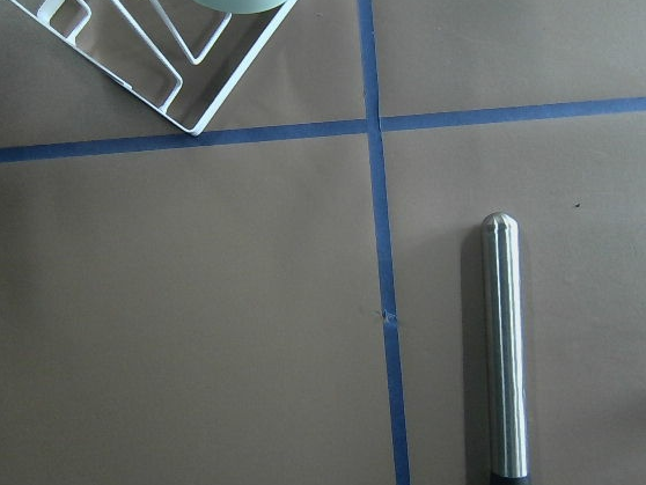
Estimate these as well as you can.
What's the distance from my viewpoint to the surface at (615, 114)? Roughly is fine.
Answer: 367 millimeters
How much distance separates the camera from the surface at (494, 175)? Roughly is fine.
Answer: 367 millimeters
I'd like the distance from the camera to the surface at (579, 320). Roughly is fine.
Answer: 368 millimeters
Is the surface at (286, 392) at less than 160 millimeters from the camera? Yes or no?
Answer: No
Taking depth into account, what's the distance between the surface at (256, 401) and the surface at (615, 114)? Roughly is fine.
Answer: 316 millimeters
